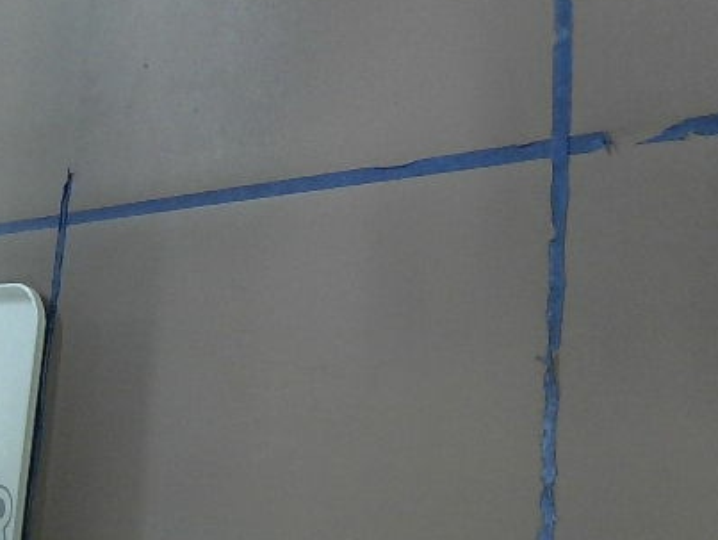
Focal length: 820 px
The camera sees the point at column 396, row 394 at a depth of 18 inches.
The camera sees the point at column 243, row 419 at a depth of 20 inches.
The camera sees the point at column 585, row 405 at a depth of 15 inches.
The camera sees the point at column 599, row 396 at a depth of 15 inches.
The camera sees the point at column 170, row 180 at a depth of 23 inches.
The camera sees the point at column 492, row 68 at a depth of 18 inches.
